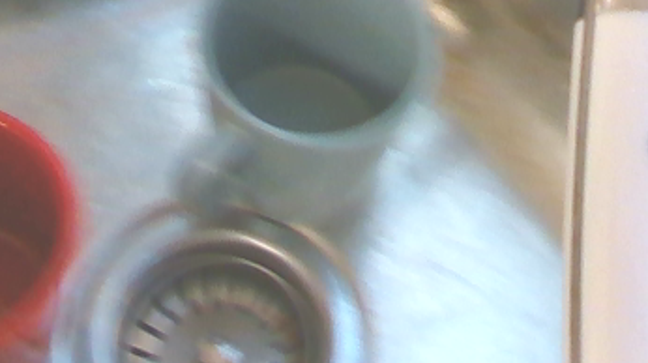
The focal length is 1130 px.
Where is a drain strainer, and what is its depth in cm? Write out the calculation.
Location: (216, 341)
Edges: (62, 333), (366, 362)
Size in pixels = √((366 − 62)² + (362 − 333)²) = 305 px
True size ≈ 11.8 cm
Depth = focal length × true size ÷ size in pixels = 1130 × 11.8 ÷ 305 = 43.7 cm
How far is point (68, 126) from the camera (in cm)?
48.2
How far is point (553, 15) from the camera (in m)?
0.48
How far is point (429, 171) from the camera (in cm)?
49.0
